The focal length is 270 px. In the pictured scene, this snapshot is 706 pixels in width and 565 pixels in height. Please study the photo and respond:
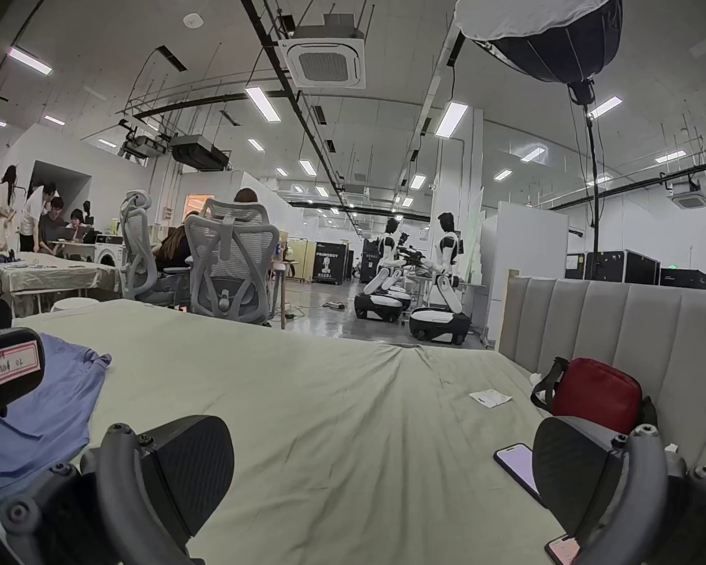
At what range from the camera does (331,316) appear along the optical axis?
3923 millimetres

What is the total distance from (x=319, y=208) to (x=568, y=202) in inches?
291.77

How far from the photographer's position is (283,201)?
7450mm

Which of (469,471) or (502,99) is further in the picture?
(502,99)

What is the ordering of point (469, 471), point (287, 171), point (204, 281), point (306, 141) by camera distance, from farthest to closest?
point (287, 171), point (306, 141), point (204, 281), point (469, 471)

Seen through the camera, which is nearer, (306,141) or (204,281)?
(204,281)

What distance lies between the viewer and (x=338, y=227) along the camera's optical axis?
765.8cm

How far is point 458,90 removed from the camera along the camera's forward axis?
14.755 feet

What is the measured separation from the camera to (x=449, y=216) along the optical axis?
2.993 meters

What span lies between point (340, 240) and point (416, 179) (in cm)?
270.5

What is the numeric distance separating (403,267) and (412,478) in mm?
3692

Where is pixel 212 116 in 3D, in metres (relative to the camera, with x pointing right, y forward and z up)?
(-3.819, 5.664, 4.320)

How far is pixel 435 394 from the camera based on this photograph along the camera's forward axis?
0.635m

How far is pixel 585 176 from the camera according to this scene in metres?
5.070

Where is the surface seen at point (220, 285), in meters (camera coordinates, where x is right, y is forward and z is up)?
(-0.777, 1.456, -0.017)

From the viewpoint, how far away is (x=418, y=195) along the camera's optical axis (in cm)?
699.4

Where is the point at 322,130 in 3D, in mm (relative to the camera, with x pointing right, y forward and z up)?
(-910, 6572, 4094)

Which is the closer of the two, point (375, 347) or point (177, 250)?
point (375, 347)

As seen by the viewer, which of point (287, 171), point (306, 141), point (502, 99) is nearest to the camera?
point (502, 99)

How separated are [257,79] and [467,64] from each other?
390.0 centimetres

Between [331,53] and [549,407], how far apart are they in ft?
12.058

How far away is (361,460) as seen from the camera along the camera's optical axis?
0.376m

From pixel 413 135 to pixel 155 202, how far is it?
6.764 m
